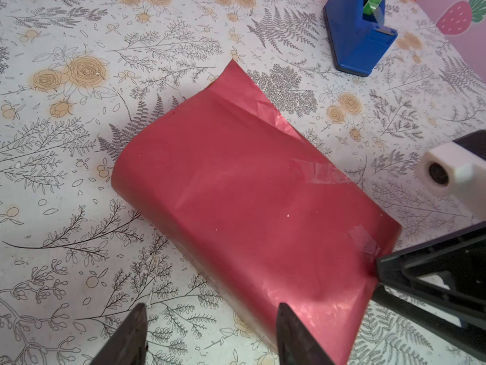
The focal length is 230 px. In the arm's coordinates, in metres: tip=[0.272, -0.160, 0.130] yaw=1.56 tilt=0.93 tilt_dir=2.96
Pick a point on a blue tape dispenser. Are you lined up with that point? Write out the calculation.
Blue tape dispenser: at (358, 32)
Where the gripper would land, going straight down: (180, 308)
Offset right in the image ≈ 0.242 m
Offset up in the image ≈ 0.341 m
Image right, in the arm's axes = (cos(yaw), sin(yaw)) = (cos(1.56), sin(1.56)) = (0.011, 1.000)
Image up, in the arm's axes = (-sin(yaw), cos(yaw)) = (-1.000, 0.011)
Move = offset right × image right + offset up × image up = 0.242 × (0.011, 1.000) + 0.341 × (-1.000, 0.011) = (-0.338, 0.246) m
New position = tip + move = (0.272, -0.160) + (-0.338, 0.246) = (-0.066, 0.086) m
Length of the move = √((-0.338)² + 0.246²) = 0.418 m
Lined up (within 0.02 m)? 0.418 ≥ 0.02, so no
